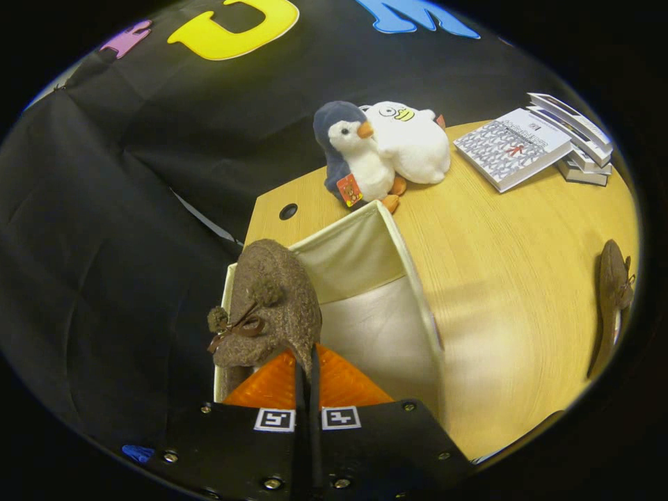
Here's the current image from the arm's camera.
depth diff the spot at (180, 184) - the brown fuzzy shoe seen at (271, 305) - 52.5 cm
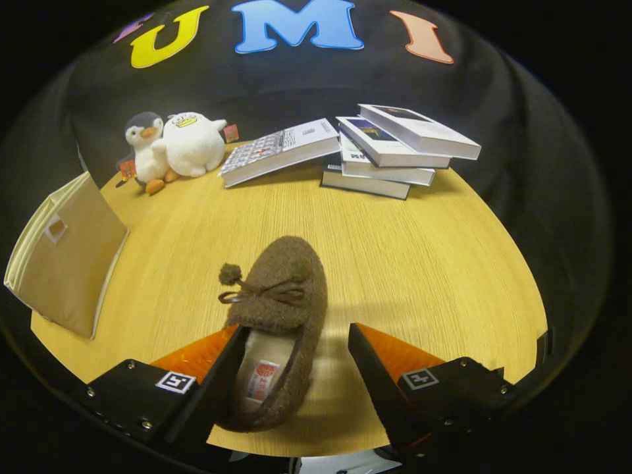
depth diff the spot at (315, 188) - the spot at (280, 326) - 24.0 cm
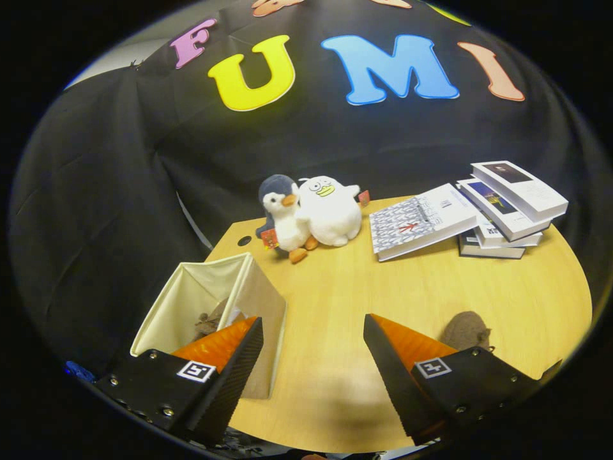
depth diff the grey-and-white penguin seen at (282, 216) - the wooden table seen at (344, 299) - 11.0 cm
